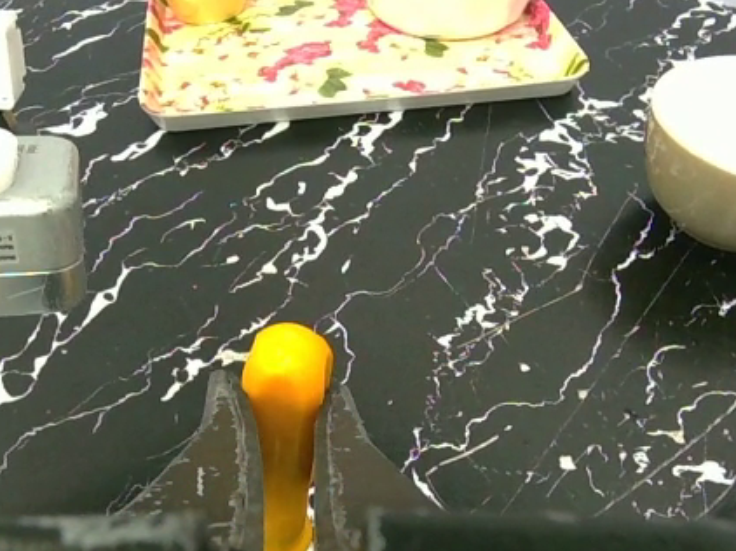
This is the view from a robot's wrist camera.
Seen from the camera, which is farther off, pixel x=705, y=292 or pixel x=660, y=32?
[A] pixel x=705, y=292 [B] pixel x=660, y=32
=> B
Seen from the camera, which is farther off, pixel x=82, y=25 or pixel x=532, y=143?
[A] pixel x=82, y=25 [B] pixel x=532, y=143
=> A
Seen from the camera, which is farther off, pixel x=332, y=135 or pixel x=633, y=340?
[A] pixel x=332, y=135 [B] pixel x=633, y=340
=> A
What's the distance from my viewpoint to pixel x=517, y=171?
[A] 41.3 cm [B] 74.0 cm
=> A
